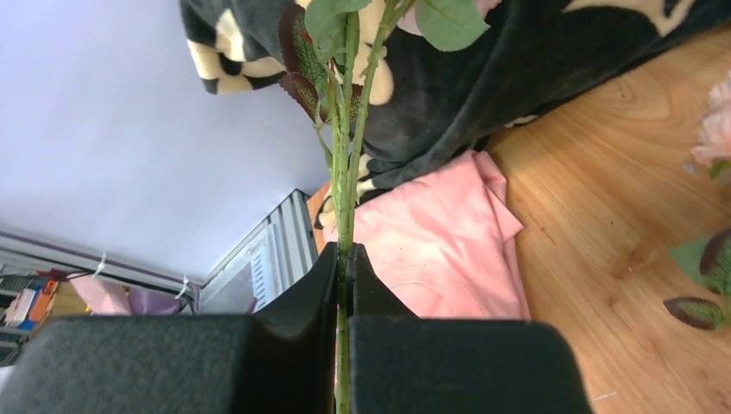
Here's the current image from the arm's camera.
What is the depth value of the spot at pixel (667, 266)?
9.9 inches
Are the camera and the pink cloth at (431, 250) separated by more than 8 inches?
yes
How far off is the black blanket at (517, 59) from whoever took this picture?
10.4 inches
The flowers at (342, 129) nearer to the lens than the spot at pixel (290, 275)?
yes
